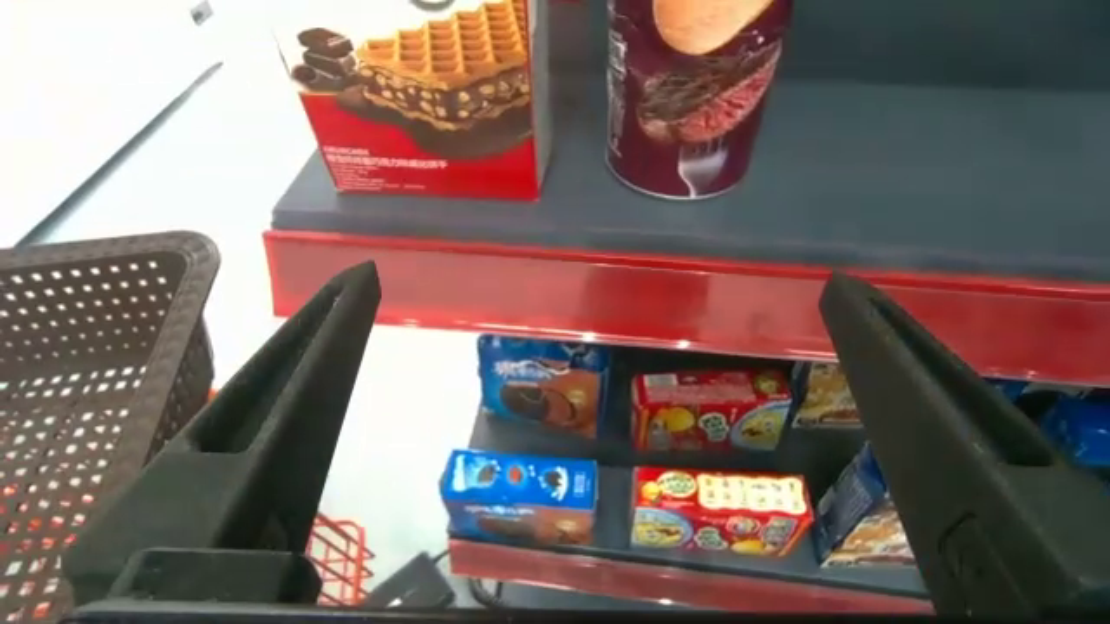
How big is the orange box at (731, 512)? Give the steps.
Physical size ≈ 14.3 cm
Edge pixels: (633, 507), (812, 517)
Size in pixels = √((812 − 633)² + (517 − 507)²) = 179 px
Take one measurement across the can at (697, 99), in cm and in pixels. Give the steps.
Physical size ≈ 5.9 cm
Edge pixels: (609, 99), (763, 99)
Size in pixels = 763 − 609 = 154 px
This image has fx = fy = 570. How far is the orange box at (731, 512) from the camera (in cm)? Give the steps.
Distance from the camera = focal length × physical size ÷ size in pixels = 570 × 14.3 ÷ 179 = 45.5 cm
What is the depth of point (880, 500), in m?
0.414
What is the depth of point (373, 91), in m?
0.216
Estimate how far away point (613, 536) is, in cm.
51.8
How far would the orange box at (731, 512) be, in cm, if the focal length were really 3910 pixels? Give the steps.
Distance from the camera = focal length × physical size ÷ size in pixels = 3910 × 14.3 ÷ 179 = 312.4 cm
